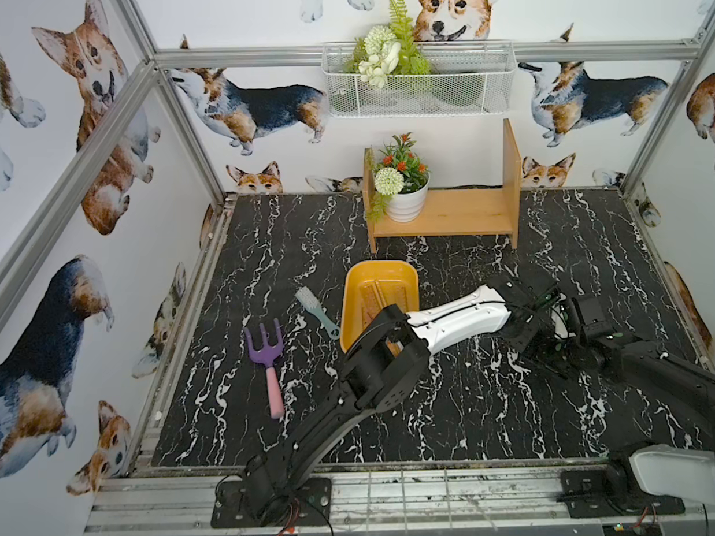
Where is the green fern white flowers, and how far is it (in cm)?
(383, 51), 80.7 cm
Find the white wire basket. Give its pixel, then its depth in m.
(464, 78), 0.862 m
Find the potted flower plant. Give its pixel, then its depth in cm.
(401, 176), 96.0 cm
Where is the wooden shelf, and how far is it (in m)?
(391, 211), 1.032 m
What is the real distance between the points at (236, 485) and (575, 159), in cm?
110.9
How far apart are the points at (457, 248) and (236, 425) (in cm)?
63.4
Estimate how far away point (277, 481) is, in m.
0.635
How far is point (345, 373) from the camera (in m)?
0.622
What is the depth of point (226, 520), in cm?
73.4
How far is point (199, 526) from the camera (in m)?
0.731
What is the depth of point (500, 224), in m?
1.075
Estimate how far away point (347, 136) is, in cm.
112.7
